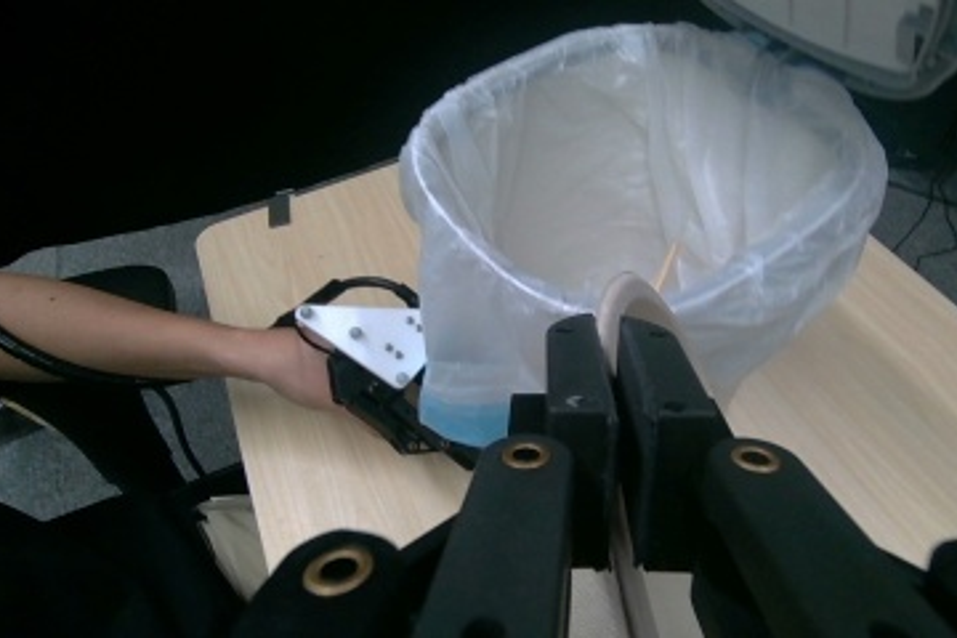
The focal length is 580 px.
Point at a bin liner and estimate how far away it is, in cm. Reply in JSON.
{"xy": [652, 147], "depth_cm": 38.8}
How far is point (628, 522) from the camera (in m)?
0.083
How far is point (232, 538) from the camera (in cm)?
48.5
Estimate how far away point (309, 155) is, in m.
1.328
